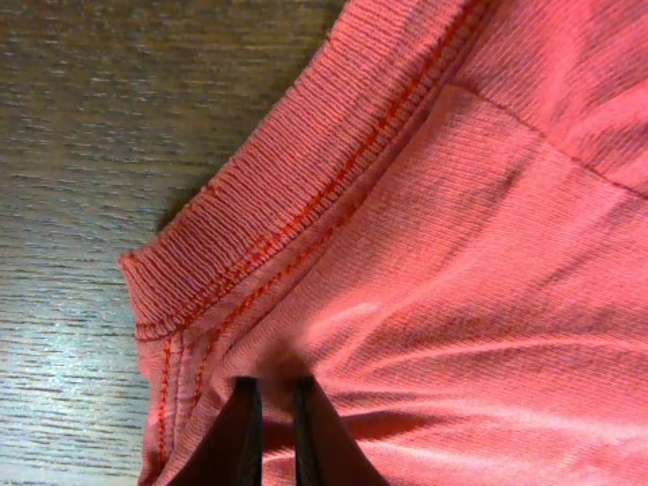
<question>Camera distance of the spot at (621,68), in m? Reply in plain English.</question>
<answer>The distance between the lens and the spot at (621,68) is 0.074 m.</answer>
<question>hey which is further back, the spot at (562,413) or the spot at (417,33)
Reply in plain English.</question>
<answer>Between the spot at (417,33) and the spot at (562,413), the one that lies farther from the camera is the spot at (562,413).</answer>
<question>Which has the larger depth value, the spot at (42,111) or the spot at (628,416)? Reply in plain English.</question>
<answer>Given the spot at (42,111) and the spot at (628,416), the farther one from the lens is the spot at (628,416).</answer>
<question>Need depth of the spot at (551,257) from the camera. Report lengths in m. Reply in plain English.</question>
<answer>The photo places the spot at (551,257) at a depth of 0.086 m.</answer>
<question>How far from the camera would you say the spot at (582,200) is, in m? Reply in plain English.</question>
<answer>Looking through the camera, the spot at (582,200) is about 0.082 m away.</answer>
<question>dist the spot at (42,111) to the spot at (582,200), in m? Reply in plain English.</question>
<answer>A straight line from the spot at (42,111) to the spot at (582,200) would be 0.099 m long.</answer>
